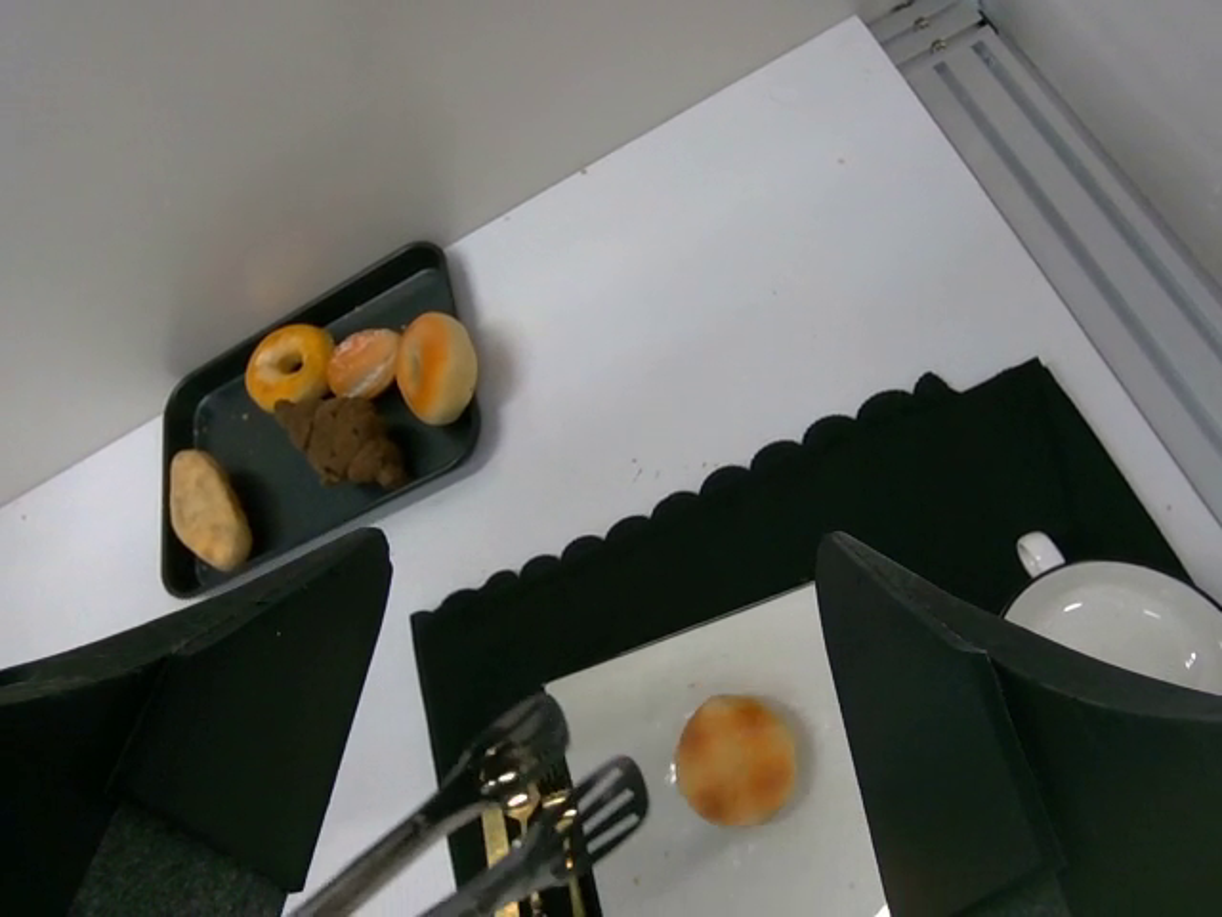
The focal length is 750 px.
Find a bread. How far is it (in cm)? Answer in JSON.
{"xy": [736, 759], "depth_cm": 39.7}
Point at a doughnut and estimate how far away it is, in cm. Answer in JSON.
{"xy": [440, 367], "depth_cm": 56.3}
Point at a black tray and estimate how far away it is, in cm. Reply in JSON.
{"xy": [214, 419], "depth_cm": 74.6}
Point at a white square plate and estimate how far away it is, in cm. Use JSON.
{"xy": [808, 860], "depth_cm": 40.1}
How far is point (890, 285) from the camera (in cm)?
51.1
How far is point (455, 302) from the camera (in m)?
0.65
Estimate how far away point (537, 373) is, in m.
0.60
